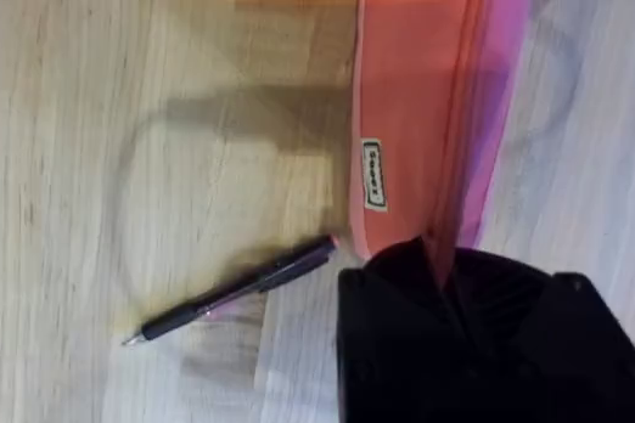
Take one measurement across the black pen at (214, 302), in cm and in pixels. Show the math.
True size ≈ 14.5 cm
Endpoints: (129, 345), (336, 243)
Size in pixels = √((336 - 129)² + (345 - 243)²) = 231 px
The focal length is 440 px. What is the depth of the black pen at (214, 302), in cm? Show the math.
Distance = focal length · true size / size in pixels = 440 · 14.5 / 231 = 27.6 cm
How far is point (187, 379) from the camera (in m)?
0.28
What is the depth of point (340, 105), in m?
0.26
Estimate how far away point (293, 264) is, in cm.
26.5
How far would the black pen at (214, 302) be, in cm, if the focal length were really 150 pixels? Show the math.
Distance = focal length · true size / size in pixels = 150 · 14.5 / 231 = 9.4 cm
